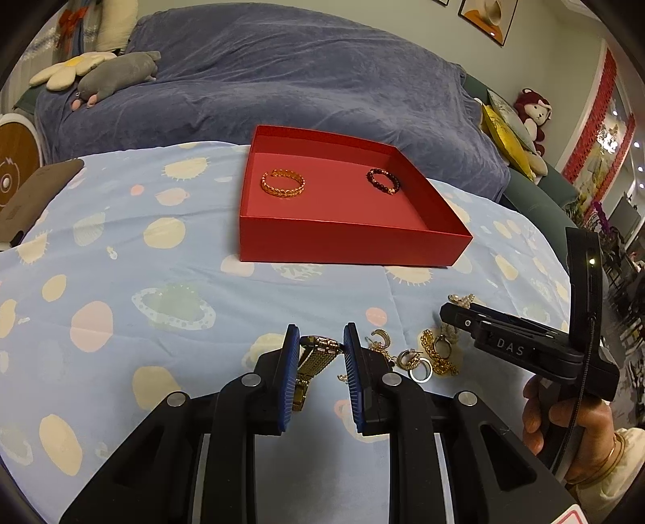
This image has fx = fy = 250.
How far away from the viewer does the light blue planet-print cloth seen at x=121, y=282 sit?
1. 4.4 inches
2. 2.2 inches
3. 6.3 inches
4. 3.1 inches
3
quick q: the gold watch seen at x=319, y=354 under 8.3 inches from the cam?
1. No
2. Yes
2
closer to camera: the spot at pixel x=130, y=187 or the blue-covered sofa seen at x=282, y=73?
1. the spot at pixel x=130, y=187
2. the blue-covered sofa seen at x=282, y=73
1
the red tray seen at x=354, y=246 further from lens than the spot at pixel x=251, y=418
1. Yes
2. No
1
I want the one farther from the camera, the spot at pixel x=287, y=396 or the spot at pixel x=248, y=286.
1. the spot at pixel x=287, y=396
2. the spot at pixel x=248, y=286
2
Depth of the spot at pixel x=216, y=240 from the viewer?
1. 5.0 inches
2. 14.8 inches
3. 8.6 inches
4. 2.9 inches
3
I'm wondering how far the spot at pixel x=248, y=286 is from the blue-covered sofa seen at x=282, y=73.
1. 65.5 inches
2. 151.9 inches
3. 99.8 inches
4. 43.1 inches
4
